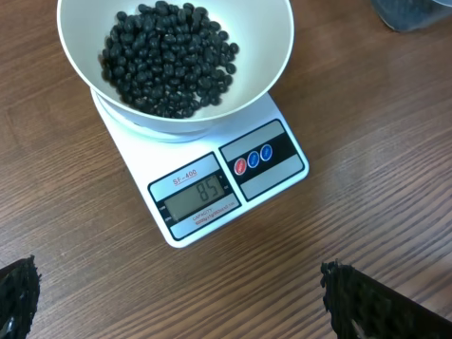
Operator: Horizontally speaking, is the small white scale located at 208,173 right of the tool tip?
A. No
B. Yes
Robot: B
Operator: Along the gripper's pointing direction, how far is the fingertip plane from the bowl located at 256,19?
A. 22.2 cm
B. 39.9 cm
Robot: A
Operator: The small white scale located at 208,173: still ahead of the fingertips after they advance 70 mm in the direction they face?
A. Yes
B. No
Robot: A
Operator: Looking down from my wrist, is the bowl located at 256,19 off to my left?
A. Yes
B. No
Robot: B
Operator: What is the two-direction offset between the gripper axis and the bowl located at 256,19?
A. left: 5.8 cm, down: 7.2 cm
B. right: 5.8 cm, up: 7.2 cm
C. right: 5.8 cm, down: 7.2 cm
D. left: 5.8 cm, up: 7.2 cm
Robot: B
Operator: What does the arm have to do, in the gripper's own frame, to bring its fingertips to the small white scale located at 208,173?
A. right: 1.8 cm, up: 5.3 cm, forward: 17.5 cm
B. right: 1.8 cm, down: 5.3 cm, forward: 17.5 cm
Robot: B
